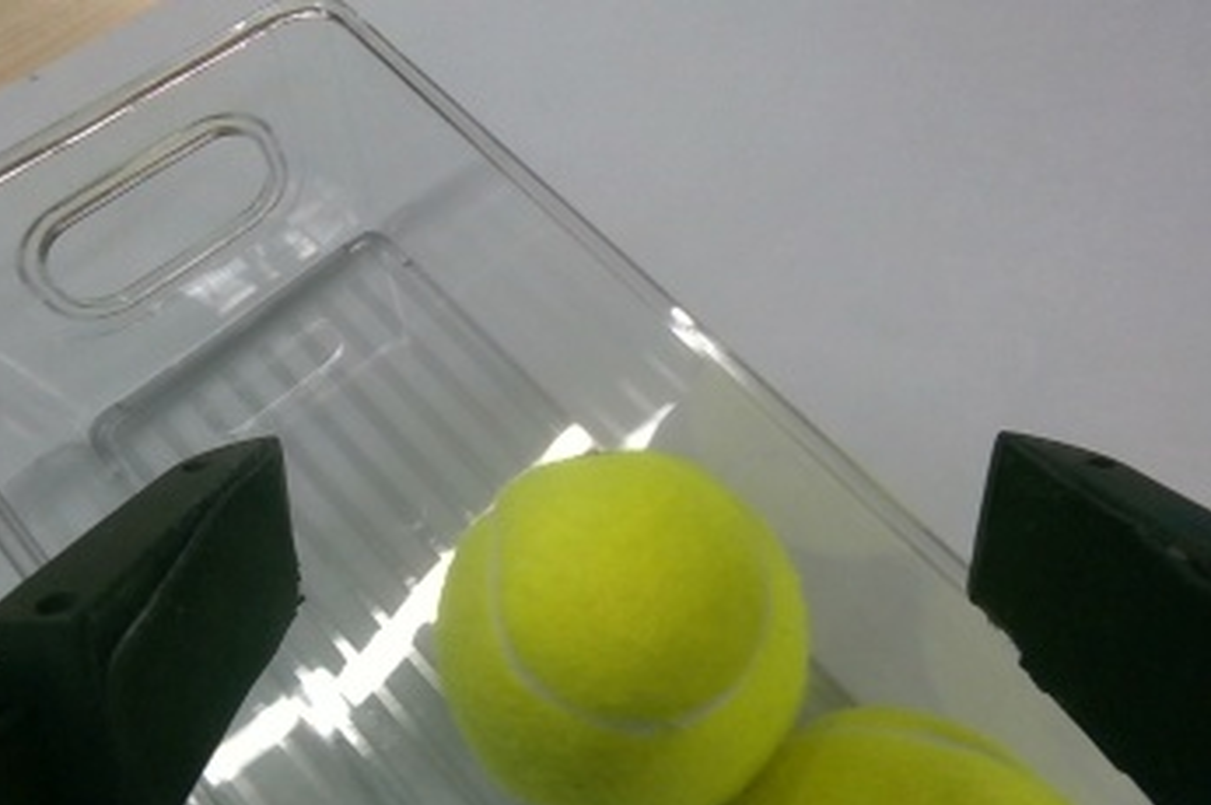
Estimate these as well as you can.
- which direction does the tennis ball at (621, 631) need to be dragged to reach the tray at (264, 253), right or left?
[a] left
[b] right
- a
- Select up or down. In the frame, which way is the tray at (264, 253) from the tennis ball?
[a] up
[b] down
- a
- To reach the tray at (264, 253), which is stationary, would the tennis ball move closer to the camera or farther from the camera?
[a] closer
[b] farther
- b
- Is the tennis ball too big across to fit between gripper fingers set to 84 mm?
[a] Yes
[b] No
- b
